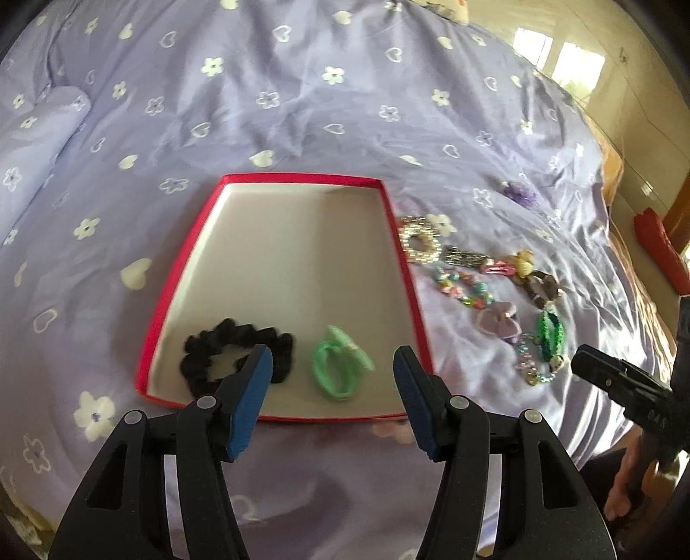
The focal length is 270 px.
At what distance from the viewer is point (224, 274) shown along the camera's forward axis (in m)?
0.239

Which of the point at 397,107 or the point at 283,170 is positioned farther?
the point at 397,107

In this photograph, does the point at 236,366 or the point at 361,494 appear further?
the point at 236,366

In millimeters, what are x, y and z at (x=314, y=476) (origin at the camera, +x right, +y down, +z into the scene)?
(-11, 111, 123)

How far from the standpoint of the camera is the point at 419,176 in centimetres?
38.1

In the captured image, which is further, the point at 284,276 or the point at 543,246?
the point at 543,246

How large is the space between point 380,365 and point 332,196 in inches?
8.81

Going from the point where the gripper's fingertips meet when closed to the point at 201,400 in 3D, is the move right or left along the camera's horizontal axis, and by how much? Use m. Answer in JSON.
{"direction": "left", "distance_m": 0.043}

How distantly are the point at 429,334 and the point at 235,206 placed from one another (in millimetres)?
264

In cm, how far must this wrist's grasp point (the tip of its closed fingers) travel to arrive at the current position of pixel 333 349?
5.9

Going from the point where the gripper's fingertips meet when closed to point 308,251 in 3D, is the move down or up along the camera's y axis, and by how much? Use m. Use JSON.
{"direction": "up", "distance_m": 0.067}

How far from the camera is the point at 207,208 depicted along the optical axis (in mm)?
270

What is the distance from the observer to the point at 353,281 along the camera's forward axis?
0.821 feet

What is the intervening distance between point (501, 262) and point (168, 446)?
361 mm

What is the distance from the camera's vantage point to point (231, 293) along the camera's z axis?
8.99 inches

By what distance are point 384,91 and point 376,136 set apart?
137 mm

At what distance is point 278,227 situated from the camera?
0.289 m

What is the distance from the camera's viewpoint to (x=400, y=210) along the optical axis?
33.7 cm

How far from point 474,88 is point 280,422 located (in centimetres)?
69.1

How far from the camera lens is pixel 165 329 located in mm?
188

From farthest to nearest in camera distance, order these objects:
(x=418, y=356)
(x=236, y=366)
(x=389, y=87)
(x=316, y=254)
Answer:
(x=389, y=87) > (x=316, y=254) > (x=418, y=356) > (x=236, y=366)

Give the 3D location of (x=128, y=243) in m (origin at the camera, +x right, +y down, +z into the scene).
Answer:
(-0.235, -0.045, 0.238)

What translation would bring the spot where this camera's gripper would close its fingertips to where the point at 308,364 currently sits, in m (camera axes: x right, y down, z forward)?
(-0.018, 0.028, 0.066)

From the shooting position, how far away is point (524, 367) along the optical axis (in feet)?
0.671

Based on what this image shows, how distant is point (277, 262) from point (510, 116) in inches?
25.34

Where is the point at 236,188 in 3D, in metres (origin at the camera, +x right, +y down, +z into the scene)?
(-0.128, -0.126, 0.324)

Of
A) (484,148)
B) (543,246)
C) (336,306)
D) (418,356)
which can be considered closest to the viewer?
(418,356)
